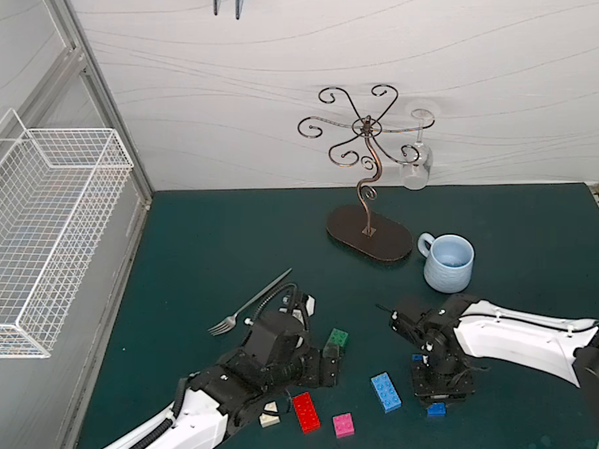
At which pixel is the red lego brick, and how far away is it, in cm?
(310, 421), 85.0 cm
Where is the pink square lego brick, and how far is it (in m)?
(343, 424), 0.850 m
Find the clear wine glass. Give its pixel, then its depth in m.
(413, 164), 1.005 m
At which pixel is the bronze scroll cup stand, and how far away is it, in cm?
(361, 233), 113.0 cm
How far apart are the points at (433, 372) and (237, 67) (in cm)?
72.4
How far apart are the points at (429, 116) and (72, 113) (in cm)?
70.5
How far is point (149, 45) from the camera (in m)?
0.976
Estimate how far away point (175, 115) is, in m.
1.091
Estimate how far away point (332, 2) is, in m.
0.901
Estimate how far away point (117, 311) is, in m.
1.017
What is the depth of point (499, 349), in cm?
60.8
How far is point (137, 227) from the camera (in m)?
1.218
